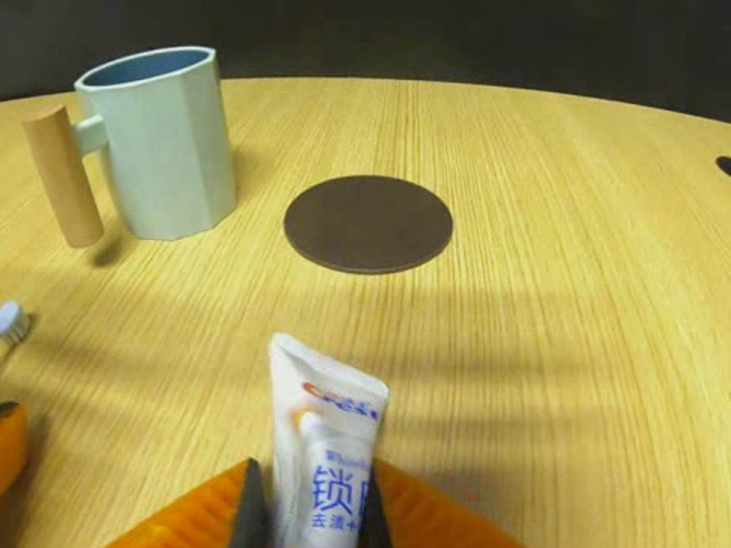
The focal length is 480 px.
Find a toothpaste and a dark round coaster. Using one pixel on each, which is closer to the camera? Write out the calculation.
Toothpaste: at (330, 400), depth ≈ 14.0 cm
Dark round coaster: at (369, 222), depth ≈ 24.0 cm
Compare the depths: 14.0 < 24.0
Closer: toothpaste
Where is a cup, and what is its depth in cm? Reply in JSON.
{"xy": [148, 94], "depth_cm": 18.6}
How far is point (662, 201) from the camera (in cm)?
24.2
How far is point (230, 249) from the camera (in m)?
0.234
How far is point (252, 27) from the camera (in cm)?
40.7
